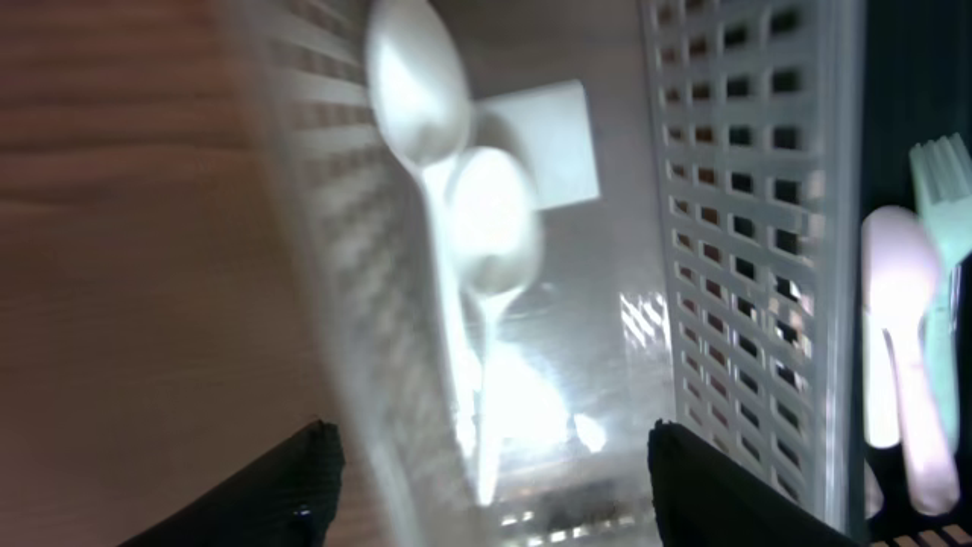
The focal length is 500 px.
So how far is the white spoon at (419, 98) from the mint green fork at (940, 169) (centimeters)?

20.7 cm.

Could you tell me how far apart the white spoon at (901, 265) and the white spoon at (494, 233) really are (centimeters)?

16.8 cm.

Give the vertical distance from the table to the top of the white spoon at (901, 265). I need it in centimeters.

1.6 cm.

